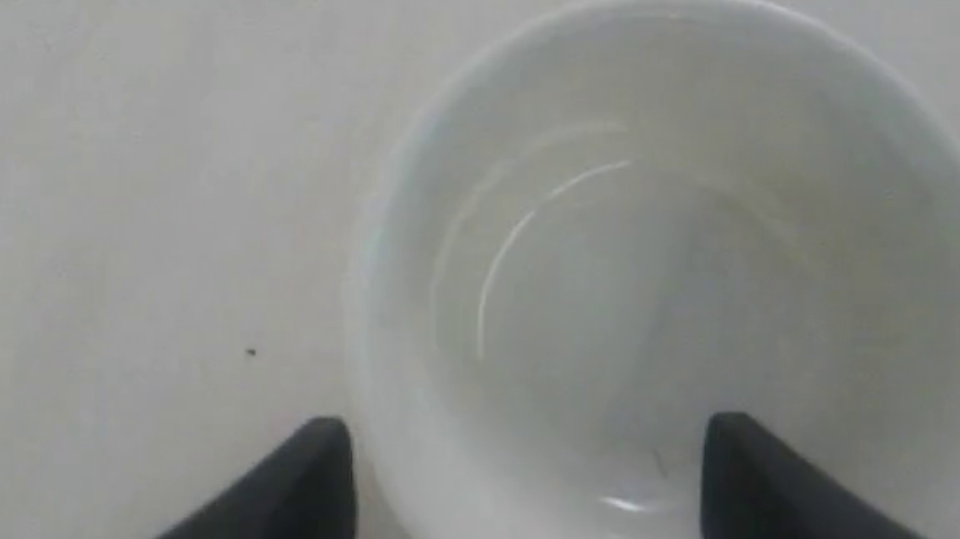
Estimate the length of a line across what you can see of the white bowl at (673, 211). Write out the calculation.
Real size ≈ 16.7 cm
Edge pixels: (394, 507), (947, 139)
Size in the image = √((947 - 394)² + (507 - 139)²) = 664 px
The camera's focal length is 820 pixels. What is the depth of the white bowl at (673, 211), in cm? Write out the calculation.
Depth = focal length × real size / size in the image = 820 × 16.7 / 664 = 20.6 cm
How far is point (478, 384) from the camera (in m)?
0.201
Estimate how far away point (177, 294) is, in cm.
20.0
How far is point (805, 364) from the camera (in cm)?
20.5
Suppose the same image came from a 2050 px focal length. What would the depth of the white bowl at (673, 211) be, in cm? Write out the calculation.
Depth = focal length × real size / size in the image = 2050 × 16.7 / 664 = 51.6 cm
